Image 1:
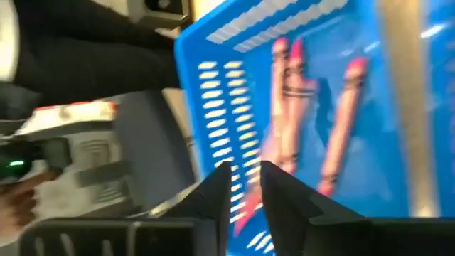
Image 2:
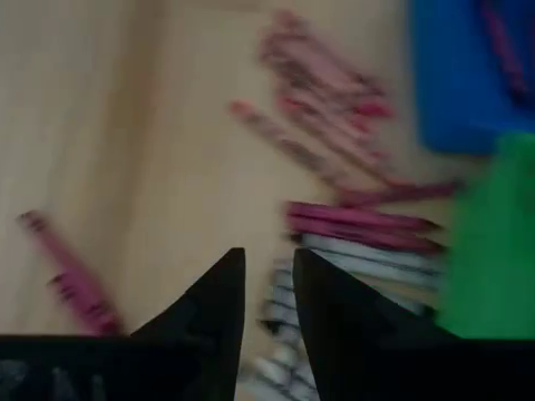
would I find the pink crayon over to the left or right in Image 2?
Left
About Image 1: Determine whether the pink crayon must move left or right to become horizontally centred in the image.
Left
